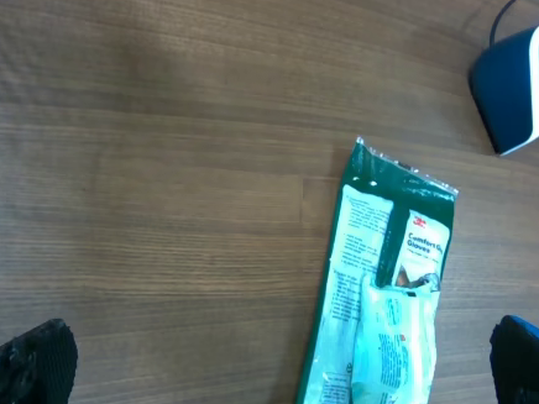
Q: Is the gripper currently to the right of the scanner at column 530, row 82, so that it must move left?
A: No
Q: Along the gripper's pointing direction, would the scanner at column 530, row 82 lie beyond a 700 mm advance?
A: No
